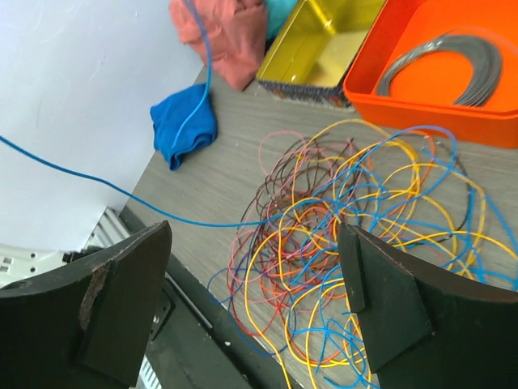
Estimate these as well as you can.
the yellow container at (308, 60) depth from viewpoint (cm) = 51.8
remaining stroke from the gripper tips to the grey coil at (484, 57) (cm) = 23.2
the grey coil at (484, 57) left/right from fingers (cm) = right: 23.1
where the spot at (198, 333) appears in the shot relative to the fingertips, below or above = below
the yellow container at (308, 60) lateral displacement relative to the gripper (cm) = right: 8.1
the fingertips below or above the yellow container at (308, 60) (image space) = below
